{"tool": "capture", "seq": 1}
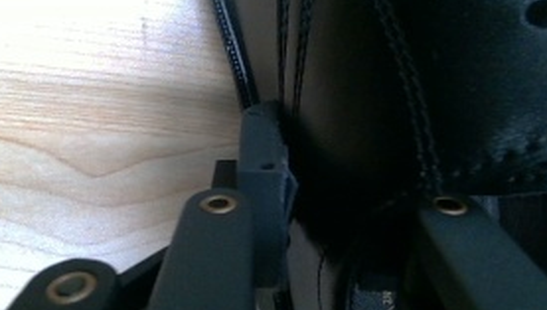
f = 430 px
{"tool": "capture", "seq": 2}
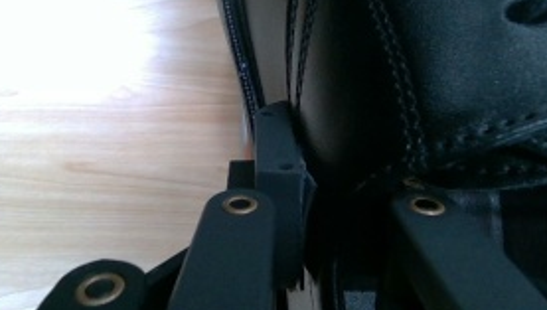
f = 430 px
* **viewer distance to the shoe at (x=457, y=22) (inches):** 3
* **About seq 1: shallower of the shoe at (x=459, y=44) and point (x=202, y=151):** shoe at (x=459, y=44)
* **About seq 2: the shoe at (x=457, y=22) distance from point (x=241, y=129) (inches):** 11
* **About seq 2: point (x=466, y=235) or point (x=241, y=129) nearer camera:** point (x=466, y=235)
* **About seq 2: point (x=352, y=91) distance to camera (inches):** 3
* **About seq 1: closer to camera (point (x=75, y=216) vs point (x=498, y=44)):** point (x=498, y=44)
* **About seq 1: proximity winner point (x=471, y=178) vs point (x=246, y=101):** point (x=471, y=178)
